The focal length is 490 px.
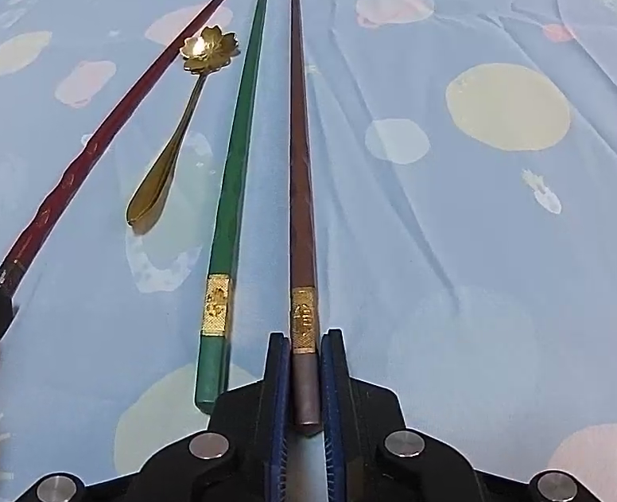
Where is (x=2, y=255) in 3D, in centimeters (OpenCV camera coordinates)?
(-11.6, 0.3, 16.2)

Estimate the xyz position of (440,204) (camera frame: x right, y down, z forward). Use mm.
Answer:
(42, -15, 154)

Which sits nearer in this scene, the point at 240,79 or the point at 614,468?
the point at 614,468

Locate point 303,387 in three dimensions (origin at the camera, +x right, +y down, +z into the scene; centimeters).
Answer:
(-0.1, 3.4, 11.8)

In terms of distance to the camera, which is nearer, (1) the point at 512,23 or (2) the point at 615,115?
(2) the point at 615,115

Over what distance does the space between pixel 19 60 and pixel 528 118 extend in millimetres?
289

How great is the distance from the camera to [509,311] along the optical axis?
0.130 meters

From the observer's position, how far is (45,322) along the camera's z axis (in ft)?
0.469

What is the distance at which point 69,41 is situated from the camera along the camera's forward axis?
0.844ft

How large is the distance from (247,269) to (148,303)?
3.2cm

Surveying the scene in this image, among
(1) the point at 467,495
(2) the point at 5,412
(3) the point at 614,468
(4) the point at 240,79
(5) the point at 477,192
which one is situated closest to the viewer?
(1) the point at 467,495

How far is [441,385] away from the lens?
0.120 metres

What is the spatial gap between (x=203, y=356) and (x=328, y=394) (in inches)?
1.83

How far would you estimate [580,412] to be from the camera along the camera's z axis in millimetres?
109

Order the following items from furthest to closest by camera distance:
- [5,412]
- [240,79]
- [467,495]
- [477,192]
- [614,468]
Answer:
[240,79] > [477,192] > [5,412] > [614,468] > [467,495]

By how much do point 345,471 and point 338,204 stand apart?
0.099 m

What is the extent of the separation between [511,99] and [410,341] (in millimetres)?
114

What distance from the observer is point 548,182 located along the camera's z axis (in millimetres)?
155

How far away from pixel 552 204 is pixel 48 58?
0.275 m

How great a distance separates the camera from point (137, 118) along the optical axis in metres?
0.199

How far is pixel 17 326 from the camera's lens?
0.143m

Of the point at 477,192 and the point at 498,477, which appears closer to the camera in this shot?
the point at 498,477

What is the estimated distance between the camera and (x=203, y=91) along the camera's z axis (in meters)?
0.205
